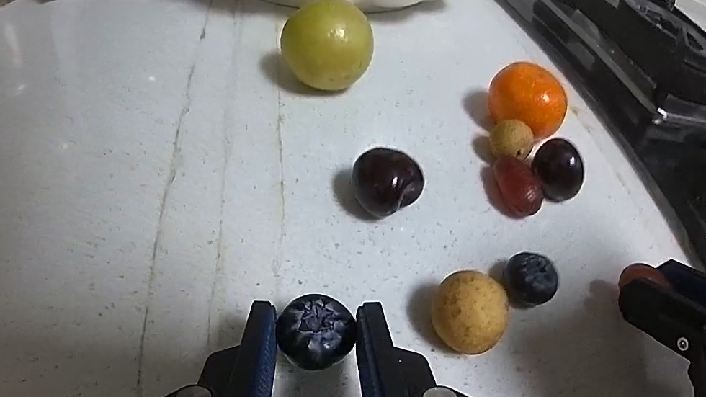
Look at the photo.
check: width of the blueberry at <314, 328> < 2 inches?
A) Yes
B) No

A

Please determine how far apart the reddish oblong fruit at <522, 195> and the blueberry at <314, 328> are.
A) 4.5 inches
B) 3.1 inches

A

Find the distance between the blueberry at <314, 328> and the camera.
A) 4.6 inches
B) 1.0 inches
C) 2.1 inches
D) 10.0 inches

A

